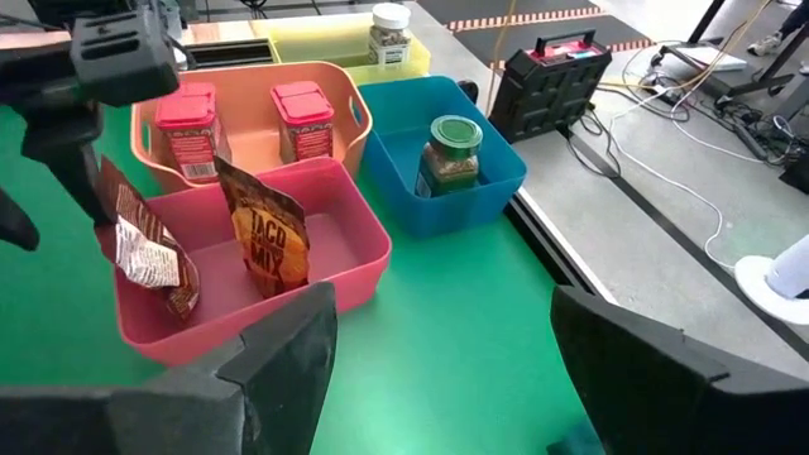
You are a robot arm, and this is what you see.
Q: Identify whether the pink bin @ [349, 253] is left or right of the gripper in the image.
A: Looks like left.
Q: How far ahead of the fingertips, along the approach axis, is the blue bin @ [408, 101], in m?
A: It's 0.427 m.
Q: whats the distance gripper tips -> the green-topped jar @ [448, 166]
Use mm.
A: The green-topped jar @ [448, 166] is 259 mm away.
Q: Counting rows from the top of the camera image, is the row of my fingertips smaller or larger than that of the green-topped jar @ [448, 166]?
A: The row number is larger for the fingertips.
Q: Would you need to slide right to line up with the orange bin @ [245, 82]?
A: No
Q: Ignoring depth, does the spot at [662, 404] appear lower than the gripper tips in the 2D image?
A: Yes.
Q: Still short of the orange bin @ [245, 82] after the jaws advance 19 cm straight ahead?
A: Yes
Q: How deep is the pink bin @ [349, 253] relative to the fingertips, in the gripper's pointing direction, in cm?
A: It's 25.7 cm.
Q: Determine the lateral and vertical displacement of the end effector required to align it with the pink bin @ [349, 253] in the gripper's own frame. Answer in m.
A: The sideways and vertical offset from the gripper's axis to the pink bin @ [349, 253] is 0.067 m to the left and 0.100 m down.
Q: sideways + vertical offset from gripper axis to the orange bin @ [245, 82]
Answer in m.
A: Move the gripper 0.187 m to the left and 0.049 m up.
